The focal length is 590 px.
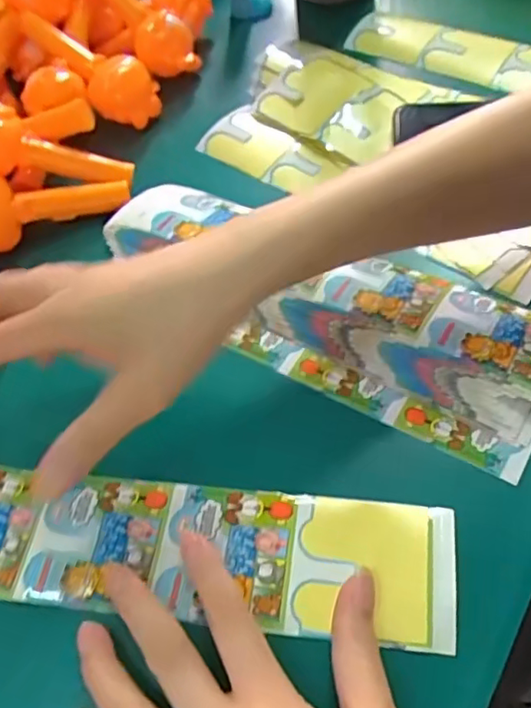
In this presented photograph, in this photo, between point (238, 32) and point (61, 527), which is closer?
point (61, 527)

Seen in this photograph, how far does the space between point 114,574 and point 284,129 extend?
0.324 m

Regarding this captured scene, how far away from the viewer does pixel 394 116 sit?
42.0 centimetres

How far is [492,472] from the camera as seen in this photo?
278 millimetres

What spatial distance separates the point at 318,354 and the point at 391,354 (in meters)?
0.041

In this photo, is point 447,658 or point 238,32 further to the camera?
point 238,32

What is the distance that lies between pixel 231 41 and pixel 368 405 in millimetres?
396

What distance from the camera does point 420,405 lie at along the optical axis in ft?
0.986

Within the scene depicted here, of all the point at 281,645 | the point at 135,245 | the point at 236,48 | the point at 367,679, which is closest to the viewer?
the point at 367,679

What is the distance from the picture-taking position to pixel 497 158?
25.6cm

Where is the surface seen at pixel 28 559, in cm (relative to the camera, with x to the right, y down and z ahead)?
(-11.2, 9.7, 28.1)

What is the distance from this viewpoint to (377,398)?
30.8 cm

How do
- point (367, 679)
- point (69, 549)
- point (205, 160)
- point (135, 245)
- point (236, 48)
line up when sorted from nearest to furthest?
1. point (367, 679)
2. point (69, 549)
3. point (135, 245)
4. point (205, 160)
5. point (236, 48)

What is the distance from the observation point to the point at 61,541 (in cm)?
28.3

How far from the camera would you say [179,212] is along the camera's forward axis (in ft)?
1.281

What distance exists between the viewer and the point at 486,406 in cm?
29.0

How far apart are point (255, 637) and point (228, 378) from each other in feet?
0.464

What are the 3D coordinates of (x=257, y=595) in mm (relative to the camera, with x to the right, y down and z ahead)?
(-3, 108, 260)

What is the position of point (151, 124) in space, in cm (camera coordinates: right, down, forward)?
(-8.9, -18.0, 47.6)

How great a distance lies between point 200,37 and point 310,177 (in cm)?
21.3

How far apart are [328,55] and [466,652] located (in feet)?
1.398

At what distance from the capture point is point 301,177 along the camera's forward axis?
0.414 metres

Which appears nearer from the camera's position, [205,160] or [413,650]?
[413,650]
